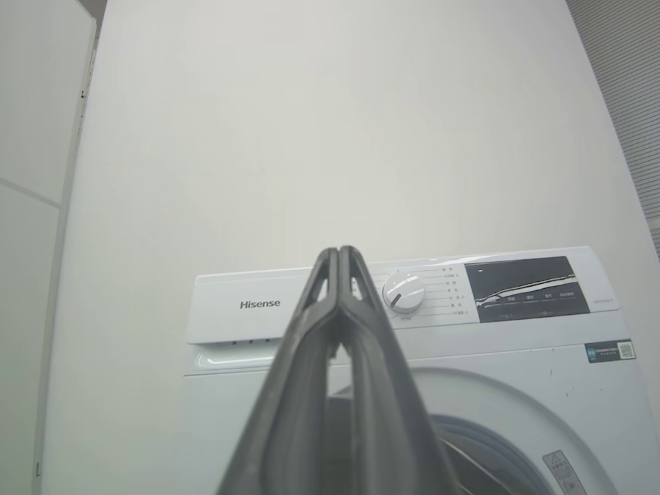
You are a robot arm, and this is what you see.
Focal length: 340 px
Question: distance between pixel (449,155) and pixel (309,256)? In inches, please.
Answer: 22

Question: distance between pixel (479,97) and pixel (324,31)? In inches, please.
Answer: 24

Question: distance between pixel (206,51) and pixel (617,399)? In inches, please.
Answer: 56

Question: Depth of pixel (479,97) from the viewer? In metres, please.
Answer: 1.13

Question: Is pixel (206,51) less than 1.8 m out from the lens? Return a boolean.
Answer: True

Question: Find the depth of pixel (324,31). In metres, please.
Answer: 1.19

